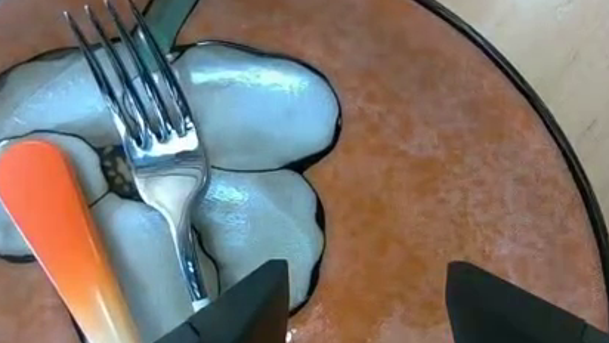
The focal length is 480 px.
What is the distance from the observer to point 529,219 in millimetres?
128

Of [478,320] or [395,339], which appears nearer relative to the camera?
[478,320]

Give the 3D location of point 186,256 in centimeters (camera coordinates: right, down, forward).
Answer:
(-3.5, 2.5, 14.2)

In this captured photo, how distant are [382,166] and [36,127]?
0.103m

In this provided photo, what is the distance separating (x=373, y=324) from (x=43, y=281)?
0.102 meters

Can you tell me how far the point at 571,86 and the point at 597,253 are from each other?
0.053 metres

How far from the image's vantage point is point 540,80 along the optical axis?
0.471 feet

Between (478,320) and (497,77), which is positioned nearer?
(478,320)

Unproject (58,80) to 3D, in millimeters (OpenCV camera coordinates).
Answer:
(-71, -26, 142)

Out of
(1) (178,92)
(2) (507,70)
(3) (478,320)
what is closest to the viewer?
(3) (478,320)

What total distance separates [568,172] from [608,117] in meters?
0.038

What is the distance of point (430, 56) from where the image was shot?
12.6 cm

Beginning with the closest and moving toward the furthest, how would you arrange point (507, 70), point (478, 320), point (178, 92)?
point (478, 320) → point (507, 70) → point (178, 92)

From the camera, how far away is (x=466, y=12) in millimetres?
145

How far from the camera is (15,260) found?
14.8 cm

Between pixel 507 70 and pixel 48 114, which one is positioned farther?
pixel 48 114

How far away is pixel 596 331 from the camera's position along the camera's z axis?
0.068 m

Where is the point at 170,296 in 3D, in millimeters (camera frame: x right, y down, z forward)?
(-40, 38, 144)

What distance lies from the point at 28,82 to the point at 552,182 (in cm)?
14.8

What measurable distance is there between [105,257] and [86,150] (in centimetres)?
3.3

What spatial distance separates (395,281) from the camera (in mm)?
139

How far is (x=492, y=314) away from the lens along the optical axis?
0.079m

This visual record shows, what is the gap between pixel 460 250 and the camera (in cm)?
13.7
